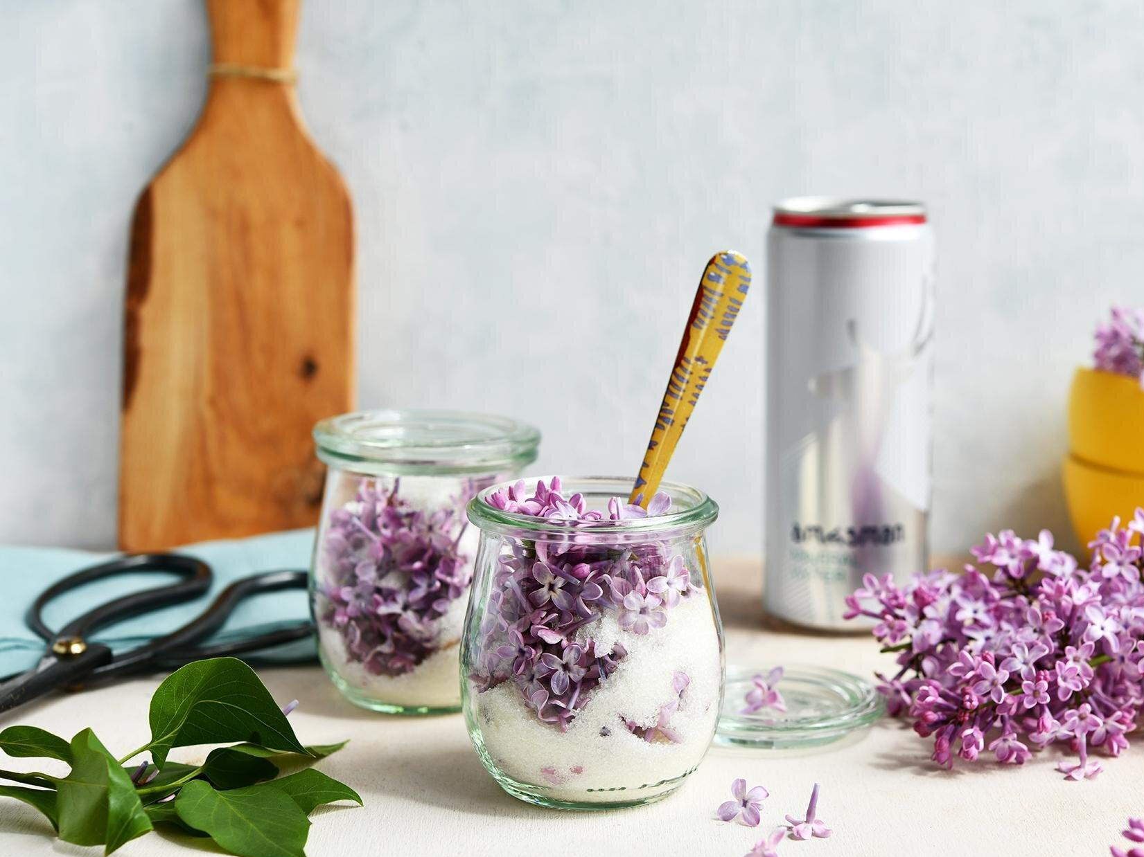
how far away is the yellow wooden spoon near column 693, row 361 from the camera in this shot
0.539 m
How much further from the lens than the lilac blossom cluster near column 1066, row 646 is the aluminum can near column 845, row 401?
0.106 m
In the actual world, the glass jar near column 592, row 647 is how far from the lilac blossom cluster near column 1066, row 646?
0.151 m
Does pixel column 583, row 319 or the glass jar near column 592, row 647 sit farther from the camera?
pixel column 583, row 319
Determine the distance from the aluminum can near column 845, row 401 to the second glass jar near column 403, row 547.
0.174 m
